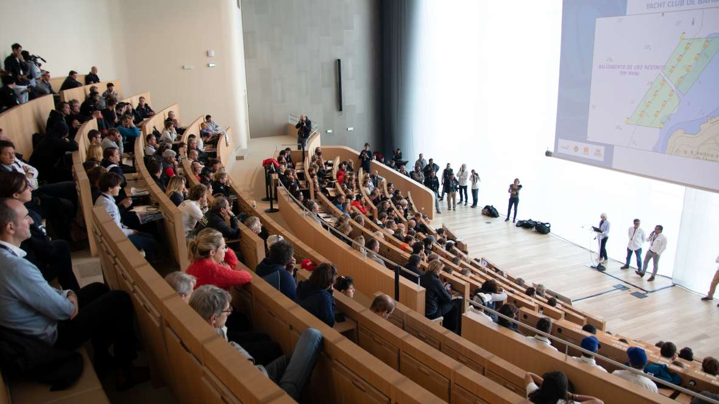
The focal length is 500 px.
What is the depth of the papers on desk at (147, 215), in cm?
457.4
